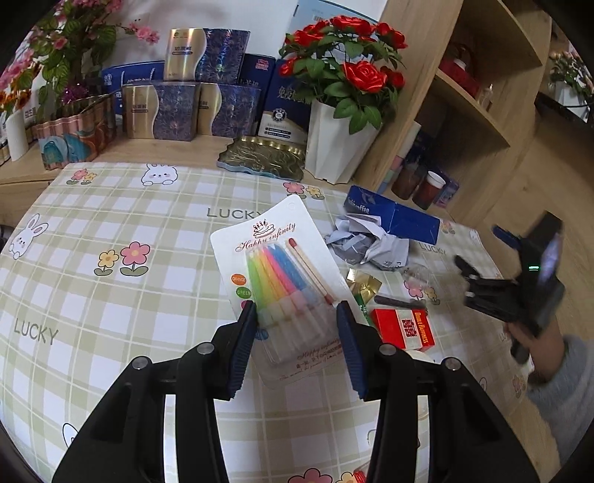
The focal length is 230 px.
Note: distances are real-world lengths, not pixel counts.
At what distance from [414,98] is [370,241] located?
0.35 m

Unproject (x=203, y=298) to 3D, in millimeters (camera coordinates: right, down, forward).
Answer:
(-99, 56, 229)

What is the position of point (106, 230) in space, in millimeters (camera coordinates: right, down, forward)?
(-266, -24, 240)

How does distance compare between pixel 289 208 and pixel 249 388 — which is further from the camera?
pixel 249 388

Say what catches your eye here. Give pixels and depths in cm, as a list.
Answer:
- blue coffee box [394,216]: 29.2 cm
- checked tablecloth [111,223]: 25.1 cm
- gold wrapper [362,282]: 27.2 cm
- gold tray [264,158]: 55.3 cm
- red cigarette pack [405,329]: 24.5 cm

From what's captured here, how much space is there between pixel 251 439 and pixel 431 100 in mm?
1046

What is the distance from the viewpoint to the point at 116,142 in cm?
45.6

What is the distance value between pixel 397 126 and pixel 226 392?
55.1 centimetres

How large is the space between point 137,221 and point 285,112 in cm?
54.3

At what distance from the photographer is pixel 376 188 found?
530 millimetres

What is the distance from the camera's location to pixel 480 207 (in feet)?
1.96

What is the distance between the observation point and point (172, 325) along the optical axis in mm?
197

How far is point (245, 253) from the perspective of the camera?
0.14 metres

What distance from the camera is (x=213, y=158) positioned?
494 millimetres

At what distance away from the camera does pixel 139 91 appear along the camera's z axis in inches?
15.45

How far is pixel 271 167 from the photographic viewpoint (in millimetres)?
528

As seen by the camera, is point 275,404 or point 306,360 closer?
point 306,360

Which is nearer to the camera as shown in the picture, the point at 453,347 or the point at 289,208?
the point at 289,208
